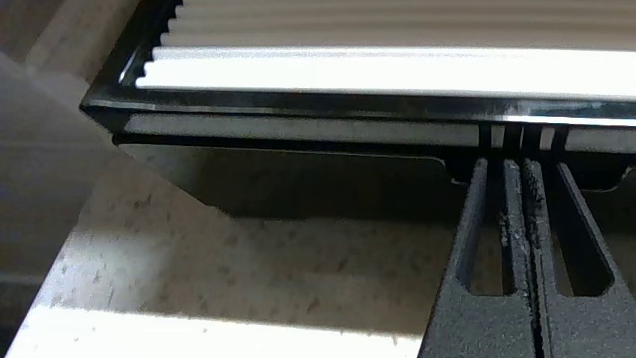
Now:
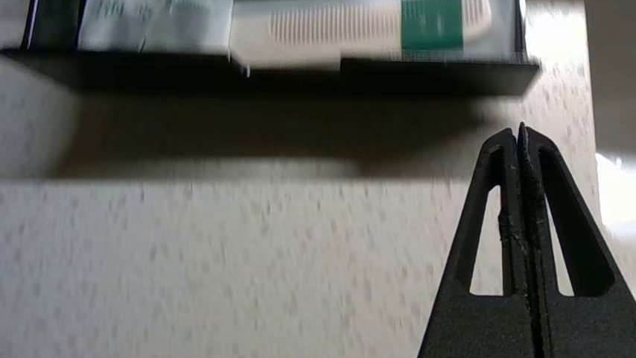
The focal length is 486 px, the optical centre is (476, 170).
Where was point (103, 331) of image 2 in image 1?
out of view
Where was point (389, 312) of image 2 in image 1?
out of view
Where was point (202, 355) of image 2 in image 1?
out of view
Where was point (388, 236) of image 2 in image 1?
out of view
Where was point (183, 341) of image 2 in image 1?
out of view
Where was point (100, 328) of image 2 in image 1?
out of view
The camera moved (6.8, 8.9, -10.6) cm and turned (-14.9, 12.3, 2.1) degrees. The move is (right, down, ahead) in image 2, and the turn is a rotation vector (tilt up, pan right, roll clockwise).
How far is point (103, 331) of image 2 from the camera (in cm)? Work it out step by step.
Same point in image 1: out of view, so can't triangulate
Estimated depth ≈ 21.6 cm
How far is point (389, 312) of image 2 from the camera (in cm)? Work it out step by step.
Same point in image 1: out of view, so can't triangulate
Estimated depth ≈ 23.1 cm
